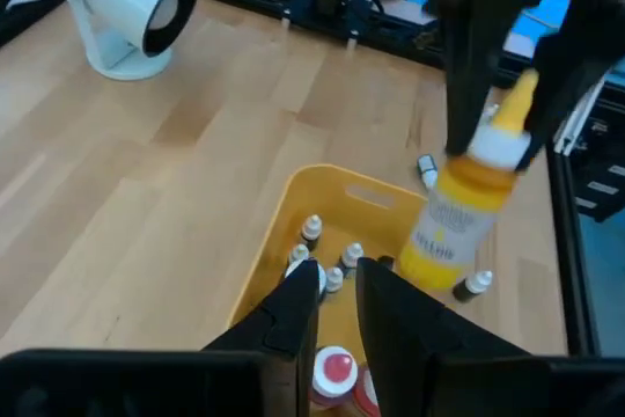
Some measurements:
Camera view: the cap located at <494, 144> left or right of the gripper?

Relative to the end effector, the cap located at <494, 144> falls on the right.

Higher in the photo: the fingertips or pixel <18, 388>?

The fingertips are higher in the photo.

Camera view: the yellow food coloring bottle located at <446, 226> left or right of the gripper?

Relative to the end effector, the yellow food coloring bottle located at <446, 226> falls on the right.

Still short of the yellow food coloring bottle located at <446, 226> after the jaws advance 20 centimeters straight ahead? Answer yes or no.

No.

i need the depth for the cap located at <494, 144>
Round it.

Measured from the camera, the cap located at <494, 144> is 18 centimeters away.

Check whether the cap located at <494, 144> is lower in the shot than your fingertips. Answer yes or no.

No.

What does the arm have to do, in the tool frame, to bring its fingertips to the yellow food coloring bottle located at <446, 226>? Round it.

Using the gripper's own axes, the move from the fingertips to the yellow food coloring bottle located at <446, 226> is 7 centimeters to the right, 2 centimeters down and 9 centimeters forward.

